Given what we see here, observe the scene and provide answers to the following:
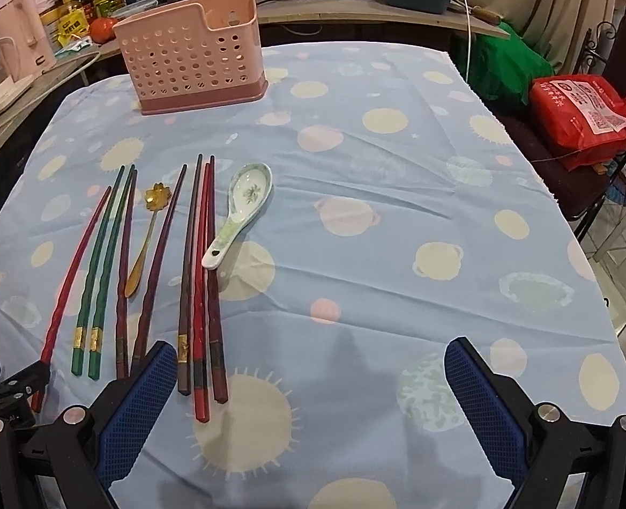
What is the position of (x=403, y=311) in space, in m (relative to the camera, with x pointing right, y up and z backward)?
(0.060, -0.038, -0.213)

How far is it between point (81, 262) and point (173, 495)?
0.21 m

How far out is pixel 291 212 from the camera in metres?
0.27

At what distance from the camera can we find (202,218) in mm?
268

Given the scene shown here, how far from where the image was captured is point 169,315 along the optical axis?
21.8 centimetres

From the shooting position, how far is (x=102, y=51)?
0.61m

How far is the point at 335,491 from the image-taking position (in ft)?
0.49

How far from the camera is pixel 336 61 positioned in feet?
1.51

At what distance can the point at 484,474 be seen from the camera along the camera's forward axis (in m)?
0.14

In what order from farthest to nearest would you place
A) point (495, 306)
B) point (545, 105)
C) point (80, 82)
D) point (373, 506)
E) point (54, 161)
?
point (545, 105)
point (80, 82)
point (54, 161)
point (495, 306)
point (373, 506)

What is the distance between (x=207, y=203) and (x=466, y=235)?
0.727ft

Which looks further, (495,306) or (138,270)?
(138,270)

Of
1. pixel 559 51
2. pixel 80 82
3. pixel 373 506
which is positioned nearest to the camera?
pixel 373 506

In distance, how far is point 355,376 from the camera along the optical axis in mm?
190

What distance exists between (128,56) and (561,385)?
567mm

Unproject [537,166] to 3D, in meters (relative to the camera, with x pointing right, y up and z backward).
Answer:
(0.603, 0.235, -0.723)

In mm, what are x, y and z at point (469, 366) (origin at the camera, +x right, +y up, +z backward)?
(49, -35, -91)

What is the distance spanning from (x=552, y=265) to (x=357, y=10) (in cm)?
69.7

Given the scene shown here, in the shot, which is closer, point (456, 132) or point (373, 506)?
point (373, 506)

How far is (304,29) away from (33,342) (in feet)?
2.75

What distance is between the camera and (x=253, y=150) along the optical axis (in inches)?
12.68

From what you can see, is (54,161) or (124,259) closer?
(124,259)

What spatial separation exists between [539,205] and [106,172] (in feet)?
1.54
